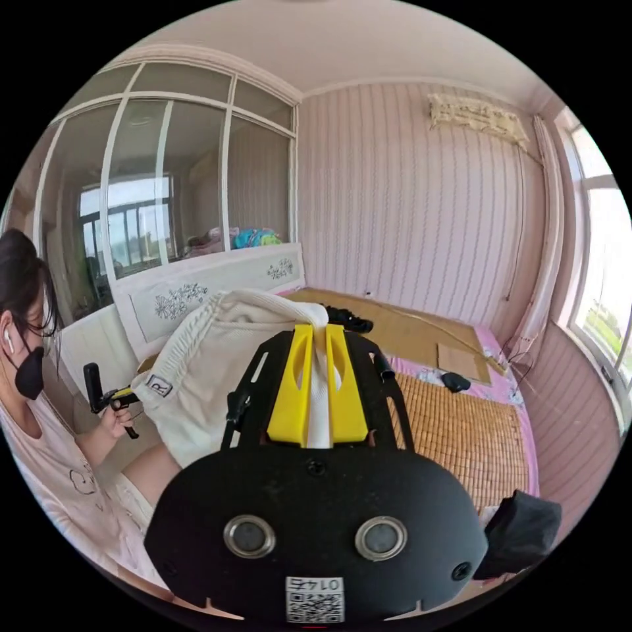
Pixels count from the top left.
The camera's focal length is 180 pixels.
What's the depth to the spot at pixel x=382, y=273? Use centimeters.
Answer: 178.0 centimeters.
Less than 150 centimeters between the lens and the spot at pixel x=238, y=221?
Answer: No.
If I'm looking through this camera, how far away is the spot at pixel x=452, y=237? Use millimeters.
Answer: 1283 millimeters.
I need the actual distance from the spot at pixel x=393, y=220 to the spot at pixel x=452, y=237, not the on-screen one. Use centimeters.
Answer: 57.6 centimeters.
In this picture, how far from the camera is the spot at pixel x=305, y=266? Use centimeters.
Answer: 220.4 centimeters.
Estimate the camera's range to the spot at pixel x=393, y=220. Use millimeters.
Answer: 1500 millimeters.
